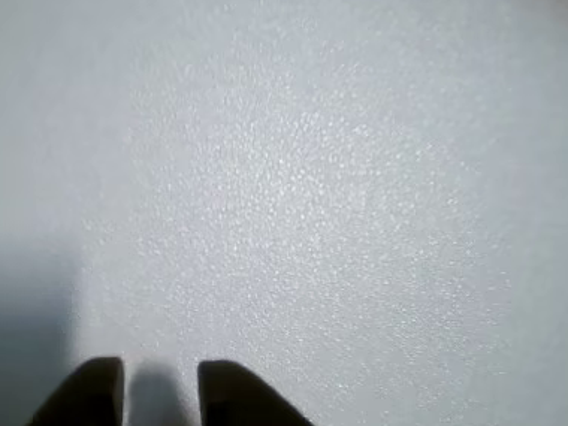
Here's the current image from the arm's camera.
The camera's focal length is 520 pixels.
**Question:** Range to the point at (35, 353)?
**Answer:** 3.5 in

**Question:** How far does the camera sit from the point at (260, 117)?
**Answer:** 4.0 in

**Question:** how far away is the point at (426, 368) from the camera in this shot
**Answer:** 4.0 in

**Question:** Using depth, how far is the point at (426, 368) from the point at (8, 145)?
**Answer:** 3.5 in

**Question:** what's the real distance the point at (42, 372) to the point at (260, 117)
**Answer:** 2.5 in

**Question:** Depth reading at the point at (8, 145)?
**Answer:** 3.6 in

